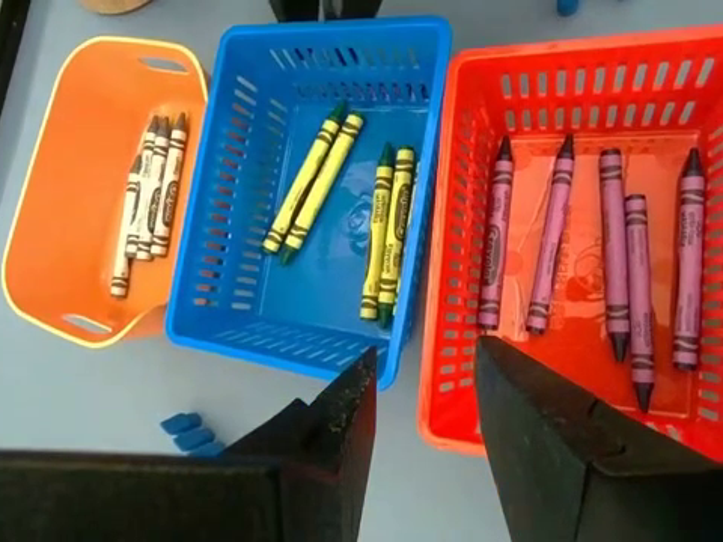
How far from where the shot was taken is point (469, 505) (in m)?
0.22

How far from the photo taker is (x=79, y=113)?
0.919ft

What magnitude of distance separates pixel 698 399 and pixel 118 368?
1.015 feet

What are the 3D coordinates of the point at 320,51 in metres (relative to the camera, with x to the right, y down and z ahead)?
(-0.019, -0.103, 0.230)

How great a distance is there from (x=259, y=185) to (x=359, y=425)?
0.21 m

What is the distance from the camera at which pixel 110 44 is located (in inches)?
10.30

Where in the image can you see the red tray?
(606, 226)

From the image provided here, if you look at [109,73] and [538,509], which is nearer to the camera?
[538,509]

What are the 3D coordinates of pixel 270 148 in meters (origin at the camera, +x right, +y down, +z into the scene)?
(-0.049, -0.067, 0.267)

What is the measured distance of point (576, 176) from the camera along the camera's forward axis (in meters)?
0.22

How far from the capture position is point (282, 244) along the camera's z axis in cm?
27.0

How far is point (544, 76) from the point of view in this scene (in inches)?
7.58

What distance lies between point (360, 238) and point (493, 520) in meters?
0.15

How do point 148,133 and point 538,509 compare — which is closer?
point 538,509

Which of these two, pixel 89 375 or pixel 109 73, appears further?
pixel 89 375

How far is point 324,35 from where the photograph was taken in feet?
0.72

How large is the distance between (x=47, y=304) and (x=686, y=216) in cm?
31.8

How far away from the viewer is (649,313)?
0.20m
